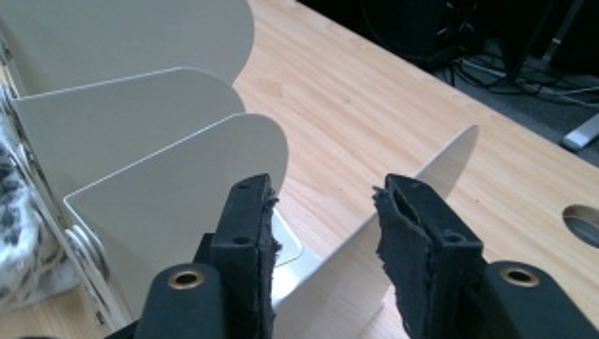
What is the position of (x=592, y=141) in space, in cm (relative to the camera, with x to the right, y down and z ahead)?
(109.6, -10.4, 157.5)

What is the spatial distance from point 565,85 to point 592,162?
51.2 cm

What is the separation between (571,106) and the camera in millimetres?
1763

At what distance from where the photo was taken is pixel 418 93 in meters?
0.480

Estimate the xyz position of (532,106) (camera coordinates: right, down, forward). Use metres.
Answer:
(0.961, -0.258, 1.738)

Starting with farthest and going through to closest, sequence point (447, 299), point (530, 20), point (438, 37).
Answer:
point (438, 37)
point (530, 20)
point (447, 299)

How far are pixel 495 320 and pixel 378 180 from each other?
1.016ft

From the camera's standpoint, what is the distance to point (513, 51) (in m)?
1.644

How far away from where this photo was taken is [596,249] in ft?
1.092

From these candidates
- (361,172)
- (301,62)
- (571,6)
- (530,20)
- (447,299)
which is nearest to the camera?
(447,299)

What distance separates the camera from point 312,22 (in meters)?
0.594

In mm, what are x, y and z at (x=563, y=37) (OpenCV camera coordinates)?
(1182, -591, 1894)

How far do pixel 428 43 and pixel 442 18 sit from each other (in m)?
0.114

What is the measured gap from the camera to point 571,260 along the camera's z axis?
322 mm

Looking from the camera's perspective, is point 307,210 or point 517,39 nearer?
point 307,210

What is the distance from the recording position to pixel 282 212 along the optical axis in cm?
33.0

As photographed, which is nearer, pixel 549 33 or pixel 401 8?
pixel 401 8

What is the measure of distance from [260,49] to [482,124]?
0.273 meters

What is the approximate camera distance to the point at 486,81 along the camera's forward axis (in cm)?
184.3

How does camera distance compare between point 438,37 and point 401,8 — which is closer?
point 401,8

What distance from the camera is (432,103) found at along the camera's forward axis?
46.7 centimetres

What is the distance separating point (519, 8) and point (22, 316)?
6.084ft
